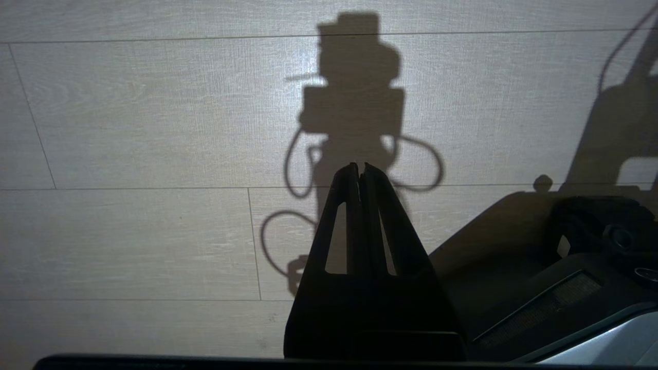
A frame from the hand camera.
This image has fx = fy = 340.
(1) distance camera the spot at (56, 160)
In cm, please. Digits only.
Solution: 47.1
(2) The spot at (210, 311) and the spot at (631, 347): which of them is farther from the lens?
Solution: spot at (210, 311)
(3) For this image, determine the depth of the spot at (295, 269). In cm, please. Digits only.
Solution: 51.9
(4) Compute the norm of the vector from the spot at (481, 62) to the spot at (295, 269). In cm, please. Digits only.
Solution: 38.5
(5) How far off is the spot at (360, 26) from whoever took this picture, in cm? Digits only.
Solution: 40.1
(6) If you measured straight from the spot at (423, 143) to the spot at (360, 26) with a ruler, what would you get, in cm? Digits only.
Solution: 16.7
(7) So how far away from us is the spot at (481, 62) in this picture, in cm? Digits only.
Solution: 41.2
